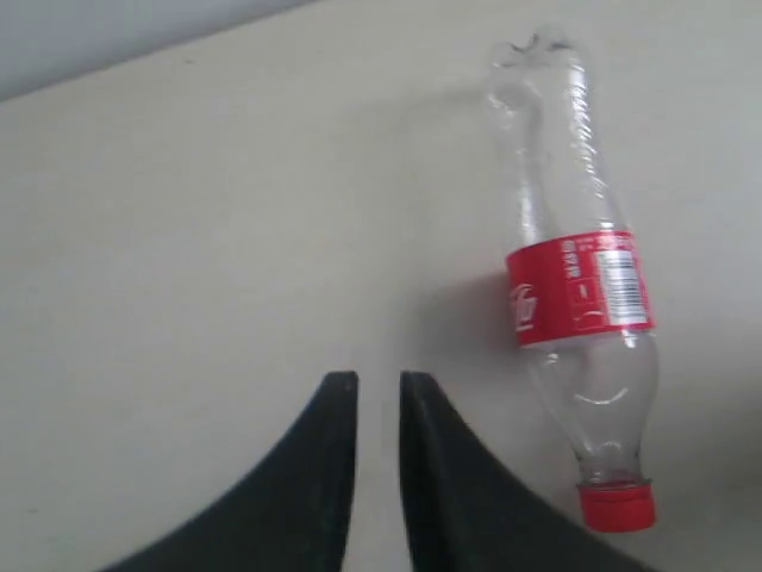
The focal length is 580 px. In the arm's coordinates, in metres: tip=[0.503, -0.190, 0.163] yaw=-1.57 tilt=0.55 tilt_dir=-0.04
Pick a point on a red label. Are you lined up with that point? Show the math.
Red label: pixel (578, 285)
Spot straight below the gripper: (371, 389)
Error right in the image ≈ 0.090 m
Error up in the image ≈ 0.047 m
Image right, in the arm's axes = (cos(yaw), sin(yaw)) = (cos(-1.57), sin(-1.57)) = (0.001, -1.000)
Image up, in the arm's axes = (-sin(yaw), cos(yaw)) = (1.000, 0.001)
Move = error right × image right + error up × image up = 0.090 × (0.001, -1.000) + 0.047 × (1.000, 0.001) = (0.047, -0.090) m
Goal = tip + move = (0.503, -0.190) + (0.047, -0.090) = (0.550, -0.280) m
Distance to move = √(0.047² + (-0.090)²) = 0.102 m
Lined up (within 0.02 m)? 0.102 ≥ 0.02, so no
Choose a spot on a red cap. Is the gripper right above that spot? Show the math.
Red cap: pixel (625, 509)
Spot straight below the gripper: (371, 389)
Error right in the image ≈ 0.107 m
Error up in the image ≈ -0.047 m
Image right, in the arm's axes = (cos(yaw), sin(yaw)) = (cos(-1.57), sin(-1.57)) = (0.001, -1.000)
Image up, in the arm's axes = (-sin(yaw), cos(yaw)) = (1.000, 0.001)
Move = error right × image right + error up × image up = 0.107 × (0.001, -1.000) + (-0.047) × (1.000, 0.001) = (-0.047, -0.107) m
Goal = tip + move = (0.503, -0.190) + (-0.047, -0.107) = (0.456, -0.297) m
Distance to move = √((-0.047)² + (-0.107)²) = 0.117 m
Lined up (within 0.02 m)? 0.117 ≥ 0.02, so no
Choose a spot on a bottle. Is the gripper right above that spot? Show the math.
Bottle: pixel (584, 318)
Spot straight below the gripper: (371, 389)
Error right in the image ≈ 0.091 m
Error up in the image ≈ 0.032 m
Image right, in the arm's axes = (cos(yaw), sin(yaw)) = (cos(-1.57), sin(-1.57)) = (0.001, -1.000)
Image up, in the arm's axes = (-sin(yaw), cos(yaw)) = (1.000, 0.001)
Move = error right × image right + error up × image up = 0.091 × (0.001, -1.000) + 0.032 × (1.000, 0.001) = (0.032, -0.091) m
Goal = tip + move = (0.503, -0.190) + (0.032, -0.091) = (0.535, -0.281) m
Distance to move = √(0.032² + (-0.091)²) = 0.096 m
Lined up (within 0.02 m)? 0.096 ≥ 0.02, so no
